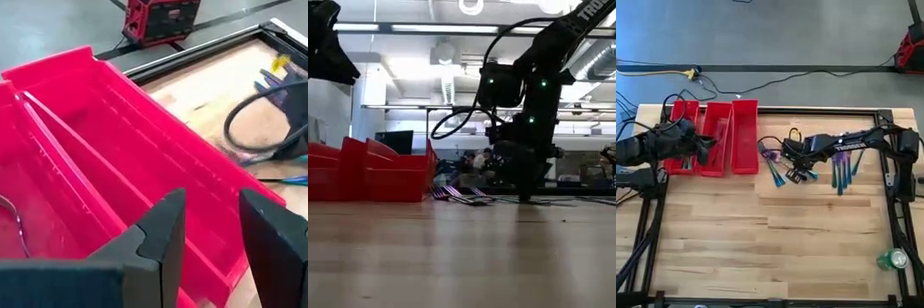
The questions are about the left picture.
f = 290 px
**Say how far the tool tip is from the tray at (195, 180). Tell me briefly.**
The straight-line distance between the gripper tips and the tray at (195, 180) is 21.6 cm.

